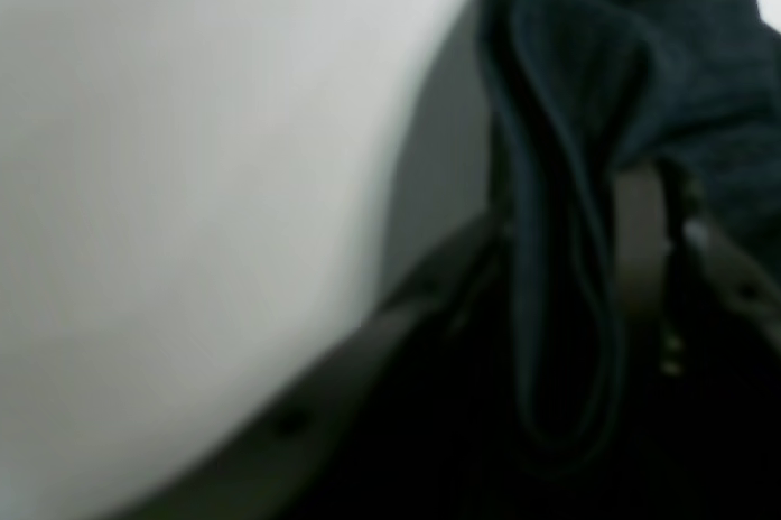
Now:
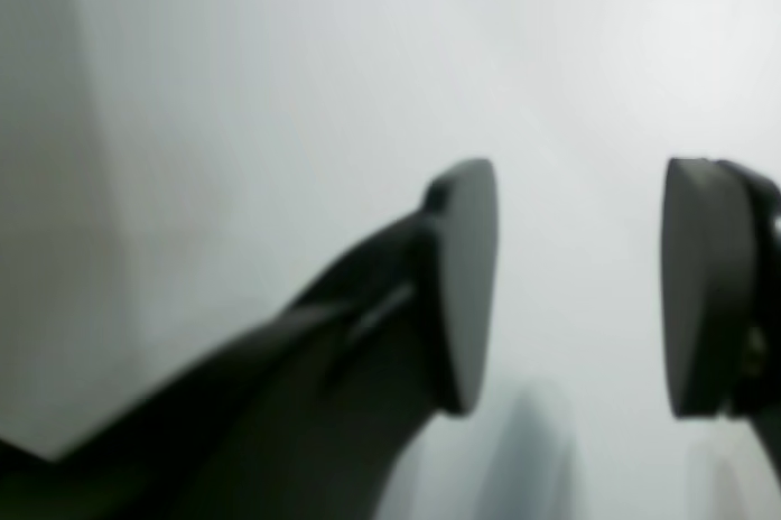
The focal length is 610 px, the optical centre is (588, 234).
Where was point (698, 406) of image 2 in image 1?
on the gripper
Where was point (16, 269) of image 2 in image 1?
out of view
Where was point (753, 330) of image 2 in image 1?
on the gripper
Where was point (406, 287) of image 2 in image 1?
on the gripper
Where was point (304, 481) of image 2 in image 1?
on the gripper
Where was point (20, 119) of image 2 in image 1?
out of view
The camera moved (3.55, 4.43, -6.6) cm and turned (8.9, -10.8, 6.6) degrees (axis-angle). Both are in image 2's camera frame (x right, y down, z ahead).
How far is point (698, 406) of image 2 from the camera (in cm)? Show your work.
Match in image 1: it moves with the camera, so can't triangulate
Depth by eye: about 9.6 cm
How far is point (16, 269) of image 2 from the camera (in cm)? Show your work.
Match in image 1: out of view, so can't triangulate
Depth by eye: about 17.4 cm
